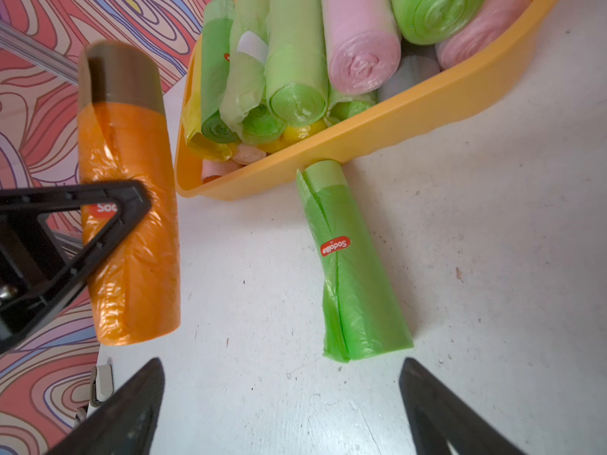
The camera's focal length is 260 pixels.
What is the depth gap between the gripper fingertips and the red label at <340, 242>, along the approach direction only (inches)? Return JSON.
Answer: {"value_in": 4.2}
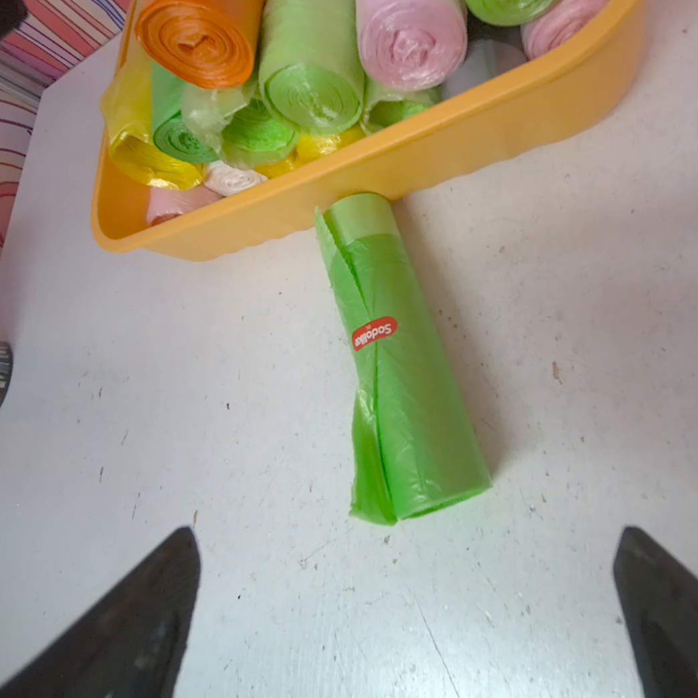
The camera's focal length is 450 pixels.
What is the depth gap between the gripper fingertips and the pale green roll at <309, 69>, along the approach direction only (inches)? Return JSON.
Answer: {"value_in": 6.2}
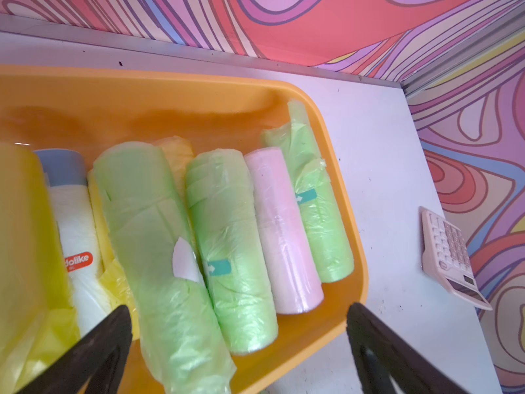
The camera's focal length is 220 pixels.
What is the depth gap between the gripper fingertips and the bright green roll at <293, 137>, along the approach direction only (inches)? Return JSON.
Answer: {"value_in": 5.9}
